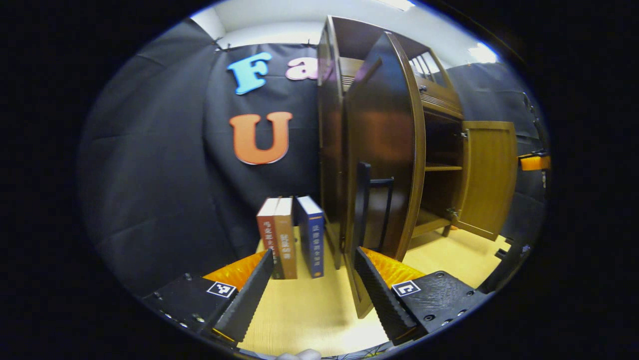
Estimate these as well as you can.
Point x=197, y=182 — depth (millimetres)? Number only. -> 591
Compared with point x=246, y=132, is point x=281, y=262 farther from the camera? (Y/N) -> N
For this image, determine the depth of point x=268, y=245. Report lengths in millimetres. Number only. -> 368
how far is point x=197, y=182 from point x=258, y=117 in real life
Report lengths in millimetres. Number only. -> 467
